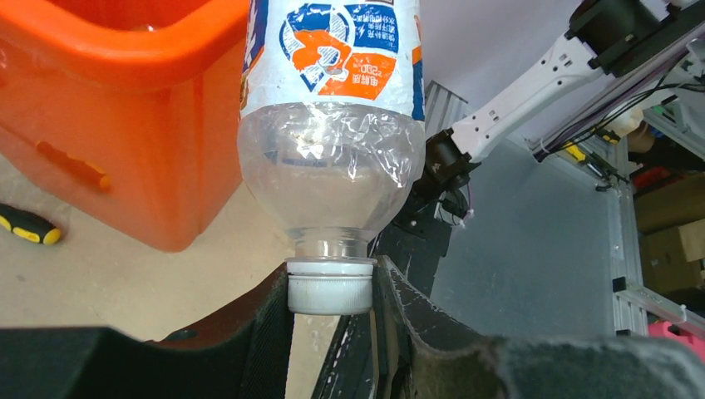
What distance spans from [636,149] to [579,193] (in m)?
0.66

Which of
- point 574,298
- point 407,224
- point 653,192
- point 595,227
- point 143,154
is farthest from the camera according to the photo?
point 653,192

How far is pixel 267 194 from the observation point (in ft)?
0.38

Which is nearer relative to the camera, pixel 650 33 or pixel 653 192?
pixel 650 33

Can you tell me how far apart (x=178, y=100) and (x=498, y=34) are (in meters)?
0.66

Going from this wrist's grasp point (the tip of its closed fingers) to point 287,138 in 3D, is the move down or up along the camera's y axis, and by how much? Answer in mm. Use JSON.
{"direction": "up", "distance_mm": 43}

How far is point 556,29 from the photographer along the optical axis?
2.125 ft

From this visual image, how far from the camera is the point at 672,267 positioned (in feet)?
6.31

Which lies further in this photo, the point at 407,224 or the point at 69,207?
the point at 407,224

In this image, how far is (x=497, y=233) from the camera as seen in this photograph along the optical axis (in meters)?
0.69

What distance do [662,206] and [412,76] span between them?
8.468ft

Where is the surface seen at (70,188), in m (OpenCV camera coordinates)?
(-0.318, -0.016, 0.389)

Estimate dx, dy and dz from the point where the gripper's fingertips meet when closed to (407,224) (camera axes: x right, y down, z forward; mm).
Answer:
(92, 13, 460)

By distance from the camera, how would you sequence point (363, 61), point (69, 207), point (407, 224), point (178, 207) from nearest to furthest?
point (363, 61), point (178, 207), point (69, 207), point (407, 224)

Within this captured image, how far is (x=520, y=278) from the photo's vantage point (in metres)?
0.66

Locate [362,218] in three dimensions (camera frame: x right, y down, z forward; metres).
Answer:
(0.001, 0.005, 0.115)

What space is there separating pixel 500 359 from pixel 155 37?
0.620 feet

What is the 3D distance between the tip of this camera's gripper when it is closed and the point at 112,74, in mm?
129

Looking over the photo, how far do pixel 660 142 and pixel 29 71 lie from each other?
158.1cm

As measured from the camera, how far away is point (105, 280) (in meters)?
0.43

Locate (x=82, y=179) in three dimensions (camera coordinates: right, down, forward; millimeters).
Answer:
(-272, -22, 349)

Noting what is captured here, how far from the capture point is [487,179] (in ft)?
2.46

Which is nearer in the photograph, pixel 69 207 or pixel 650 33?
pixel 650 33

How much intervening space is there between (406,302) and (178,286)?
1.482 ft

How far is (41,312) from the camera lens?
40.0cm

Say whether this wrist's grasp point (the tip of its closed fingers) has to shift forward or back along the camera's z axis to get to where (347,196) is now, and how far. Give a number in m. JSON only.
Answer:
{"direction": "back", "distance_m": 0.039}

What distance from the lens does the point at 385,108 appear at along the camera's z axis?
4.16 inches
